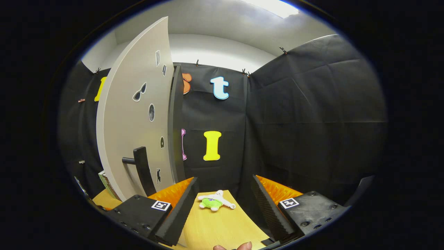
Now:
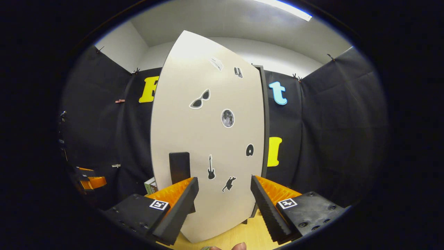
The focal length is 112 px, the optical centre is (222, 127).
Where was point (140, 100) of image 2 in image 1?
[95, 99]
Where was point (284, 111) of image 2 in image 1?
[225, 106]
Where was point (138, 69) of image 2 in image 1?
[99, 69]
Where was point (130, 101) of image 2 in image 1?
[88, 100]
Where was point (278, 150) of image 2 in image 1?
[217, 144]
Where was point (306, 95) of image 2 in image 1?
[252, 90]
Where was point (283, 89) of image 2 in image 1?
[226, 83]
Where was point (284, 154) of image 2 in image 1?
[224, 148]
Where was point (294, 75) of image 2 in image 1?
[243, 70]
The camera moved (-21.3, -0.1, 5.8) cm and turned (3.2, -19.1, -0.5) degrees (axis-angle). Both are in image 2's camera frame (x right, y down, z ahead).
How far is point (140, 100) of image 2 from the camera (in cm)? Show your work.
In image 1: (95, 99)
Lens distortion: too large to triangulate
Depth by eye: about 67.3 cm
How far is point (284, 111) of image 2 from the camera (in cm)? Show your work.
In image 1: (225, 106)
Lens distortion: too large to triangulate
Depth by eye: about 90.6 cm
